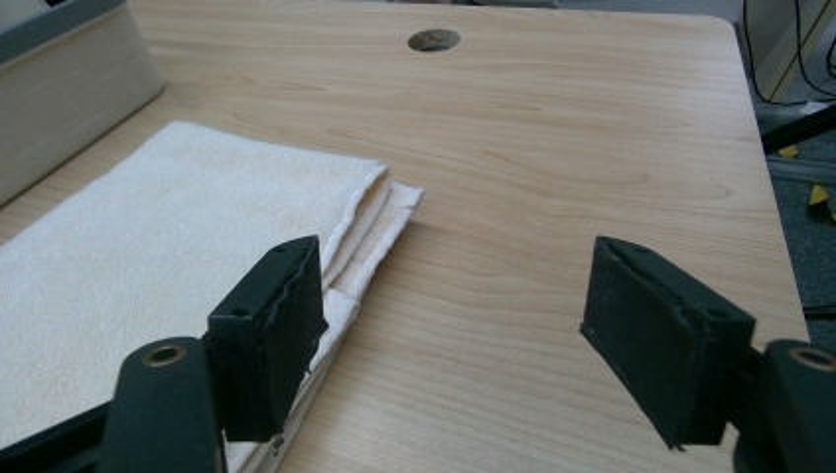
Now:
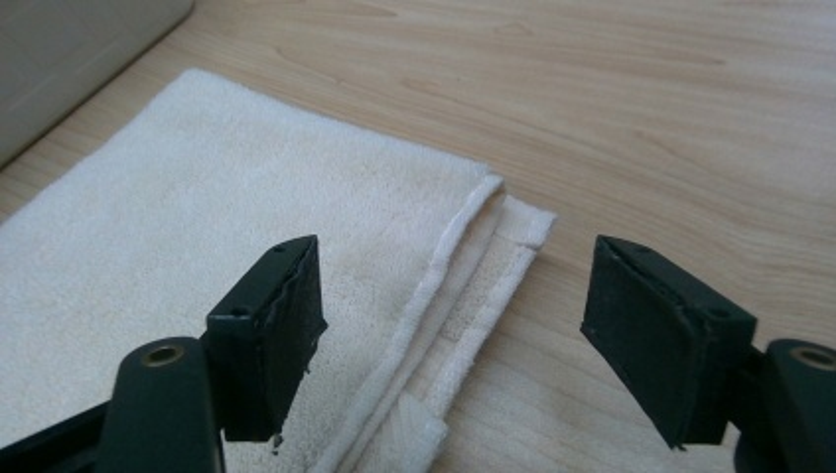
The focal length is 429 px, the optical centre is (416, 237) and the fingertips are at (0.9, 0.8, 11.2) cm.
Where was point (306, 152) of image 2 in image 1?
[262, 163]
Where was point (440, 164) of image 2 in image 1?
[349, 163]
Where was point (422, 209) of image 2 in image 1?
[339, 188]
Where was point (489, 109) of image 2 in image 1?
[389, 143]
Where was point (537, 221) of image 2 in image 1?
[412, 194]
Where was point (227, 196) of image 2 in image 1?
[207, 193]
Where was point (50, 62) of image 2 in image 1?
[51, 126]
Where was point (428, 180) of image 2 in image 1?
[343, 172]
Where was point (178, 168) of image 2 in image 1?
[170, 179]
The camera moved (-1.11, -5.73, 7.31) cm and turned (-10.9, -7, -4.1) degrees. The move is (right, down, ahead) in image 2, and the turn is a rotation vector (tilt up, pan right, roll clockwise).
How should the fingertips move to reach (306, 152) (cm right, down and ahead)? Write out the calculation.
In image 1: (262, 163)
Lens distortion: small
With the camera's turn undone = (262, 163) rotated by (10.9, 7, 4.1) degrees = (321, 70)
Disparity in y = 70 − 152 = -82 px
Pixels from centre = 70 − 237 = -167 px
Depth = (focal length × move down − pixels from centre × move ahead) / disparity = (429 × (-5.73) − (-167) × 7.31) / (-82) = (-2458.17 − (-1220.77)) / (-82) = -1237.4 / (-82) = 15.1 cm
Right of the camera = (x − centre x) × depth / focal length = (306 − 416) × 15.1 / 429 = -3.9 cm
Down from the camera = (y − centre y) × depth / focal length = (152 − 237) × 15.1 / 429 = -3.0 cm
From the fingertips = (right, down, depth) − fingertips = (-3.9, -3.0, 15.1) − (0.9, 0.8, 11.2) = (-4.8, -3.8, 3.9) cm
Between the fingers? no
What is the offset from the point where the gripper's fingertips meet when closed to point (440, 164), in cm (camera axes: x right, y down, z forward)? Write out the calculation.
In image 1: (349, 163)
Lens distortion: small
With the camera's turn undone = (349, 163) rotated by (10.9, 7, 4.1) degrees = (409, 73)
Disparity in y = 73 − 164 = -91 px
Pixels from centre = 73 − 237 = -164 px
Depth = (focal length × move down − pixels from centre × move ahead) / disparity = (429 × (-5.73) − (-164) × 7.31) / (-91) = (-2458.17 − (-1198.84)) / (-91) = -1259.33 / (-91) = 13.8 cm
Right of the camera = (x − centre x) × depth / focal length = (440 − 416) × 13.8 / 429 = 0.8 cm
Down from the camera = (y − centre y) × depth / focal length = (164 − 237) × 13.8 / 429 = -2.3 cm
From the fingertips = (right, down, depth) − fingertips = (0.8, -2.3, 13.8) − (0.9, 0.8, 11.2) = (-0.1, -3.1, 2.6) cm
Between the fingers? no
